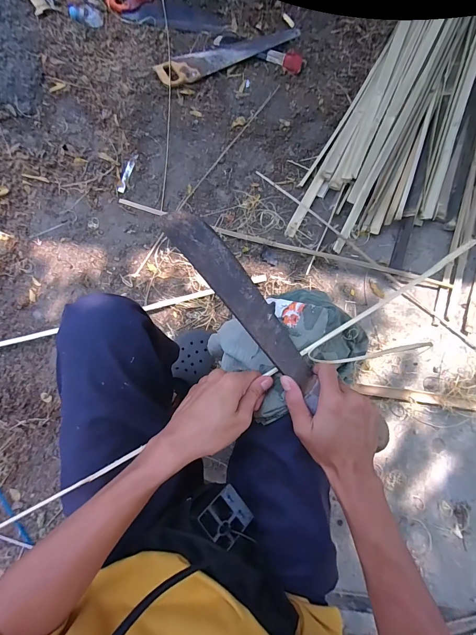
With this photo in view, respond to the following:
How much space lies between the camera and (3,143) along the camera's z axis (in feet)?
3.48

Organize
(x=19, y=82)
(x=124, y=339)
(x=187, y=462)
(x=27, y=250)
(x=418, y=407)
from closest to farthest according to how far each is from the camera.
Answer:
(x=187, y=462) < (x=124, y=339) < (x=418, y=407) < (x=27, y=250) < (x=19, y=82)

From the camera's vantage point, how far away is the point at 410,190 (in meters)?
0.98

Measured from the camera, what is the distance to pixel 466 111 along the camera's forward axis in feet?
3.42

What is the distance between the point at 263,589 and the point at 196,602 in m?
0.11

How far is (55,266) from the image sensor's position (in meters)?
0.98

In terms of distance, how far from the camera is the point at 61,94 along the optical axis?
1.12 meters

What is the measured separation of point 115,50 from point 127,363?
4.346 ft

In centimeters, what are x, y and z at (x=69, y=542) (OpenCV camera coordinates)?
(-16.1, 21.6, 30.5)

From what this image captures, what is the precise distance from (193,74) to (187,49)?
0.12m

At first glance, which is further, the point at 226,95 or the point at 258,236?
the point at 226,95

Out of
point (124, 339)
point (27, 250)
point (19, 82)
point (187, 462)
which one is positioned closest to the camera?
point (187, 462)

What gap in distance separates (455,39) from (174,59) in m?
0.96

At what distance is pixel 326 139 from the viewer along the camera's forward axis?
1080mm

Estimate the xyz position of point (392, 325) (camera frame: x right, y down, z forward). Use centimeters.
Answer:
(44.2, 2.3, 90.9)

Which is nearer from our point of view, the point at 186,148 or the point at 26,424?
the point at 26,424

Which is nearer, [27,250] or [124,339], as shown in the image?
[124,339]

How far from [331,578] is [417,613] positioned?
0.17 metres

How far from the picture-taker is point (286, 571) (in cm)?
41.2

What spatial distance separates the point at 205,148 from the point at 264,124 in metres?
0.22

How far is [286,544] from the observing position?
416 mm

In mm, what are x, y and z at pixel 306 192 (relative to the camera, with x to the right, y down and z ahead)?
(223, -405, 1033)

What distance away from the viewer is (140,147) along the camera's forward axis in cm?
108.9
